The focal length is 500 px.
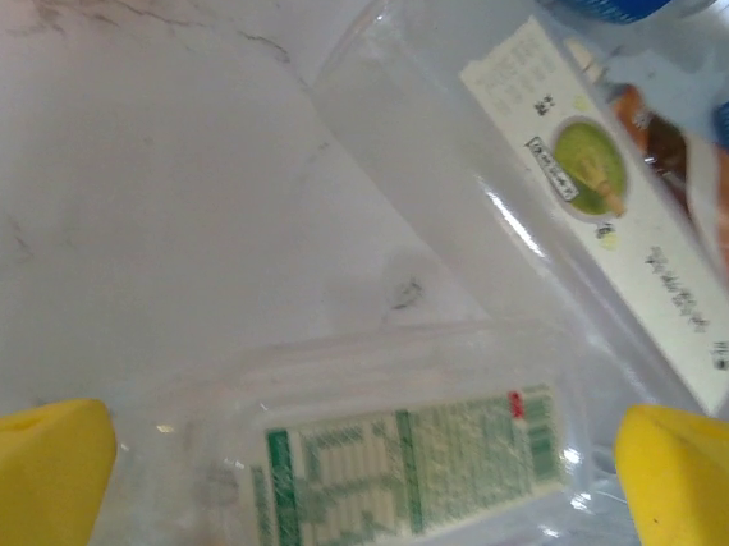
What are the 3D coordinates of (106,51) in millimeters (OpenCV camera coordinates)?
(-77, -66, 148)

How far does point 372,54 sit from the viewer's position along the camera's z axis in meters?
0.128

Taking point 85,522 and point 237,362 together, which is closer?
point 85,522

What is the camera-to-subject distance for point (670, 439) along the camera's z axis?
0.262ft

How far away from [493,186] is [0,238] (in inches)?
5.26

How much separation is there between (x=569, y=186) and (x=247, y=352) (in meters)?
0.105

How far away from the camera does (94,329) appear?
140 millimetres

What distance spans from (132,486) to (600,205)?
152 millimetres

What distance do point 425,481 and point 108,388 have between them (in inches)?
3.62

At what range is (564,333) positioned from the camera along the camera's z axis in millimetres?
154

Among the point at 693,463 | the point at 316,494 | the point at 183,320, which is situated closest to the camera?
the point at 693,463

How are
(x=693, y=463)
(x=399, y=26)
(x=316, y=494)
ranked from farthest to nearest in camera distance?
1. (x=399, y=26)
2. (x=316, y=494)
3. (x=693, y=463)

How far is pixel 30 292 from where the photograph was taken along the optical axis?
13.5cm

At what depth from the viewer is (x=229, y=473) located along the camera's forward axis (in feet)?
0.317

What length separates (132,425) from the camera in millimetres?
141

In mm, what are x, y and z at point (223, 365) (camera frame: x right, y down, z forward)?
(-43, 28, 152)

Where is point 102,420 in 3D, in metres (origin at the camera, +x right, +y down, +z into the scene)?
(-0.049, 0.027, 0.092)

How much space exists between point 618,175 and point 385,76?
7.1 centimetres

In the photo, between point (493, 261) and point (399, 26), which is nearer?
point (399, 26)

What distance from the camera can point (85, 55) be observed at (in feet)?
0.477

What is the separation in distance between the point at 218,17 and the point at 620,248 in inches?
5.63

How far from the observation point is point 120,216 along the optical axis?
14.5 centimetres

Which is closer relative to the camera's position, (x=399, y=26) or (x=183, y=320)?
(x=399, y=26)
